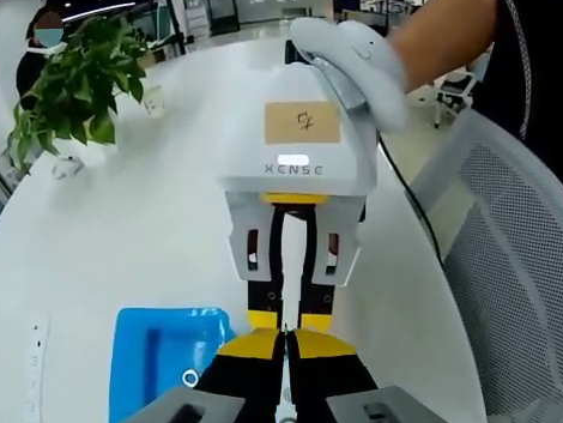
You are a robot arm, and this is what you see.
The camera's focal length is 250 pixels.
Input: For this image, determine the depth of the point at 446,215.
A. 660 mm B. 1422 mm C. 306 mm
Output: C. 306 mm
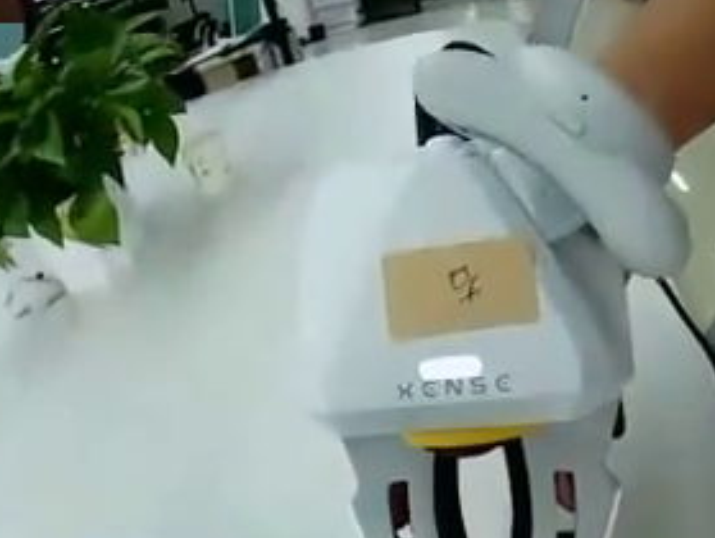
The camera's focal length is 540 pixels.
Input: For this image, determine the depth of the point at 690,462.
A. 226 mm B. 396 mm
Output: A. 226 mm
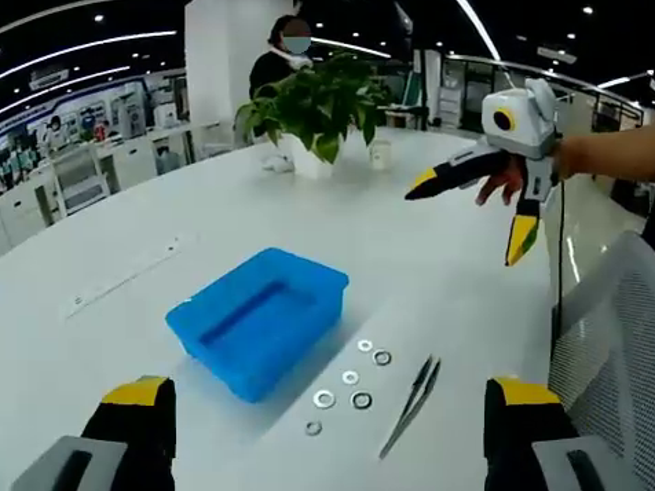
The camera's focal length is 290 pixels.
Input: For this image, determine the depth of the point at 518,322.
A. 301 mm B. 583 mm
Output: A. 301 mm
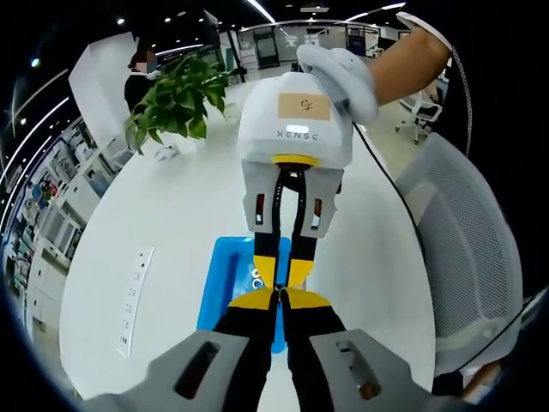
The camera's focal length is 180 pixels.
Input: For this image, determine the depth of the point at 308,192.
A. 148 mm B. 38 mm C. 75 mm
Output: A. 148 mm
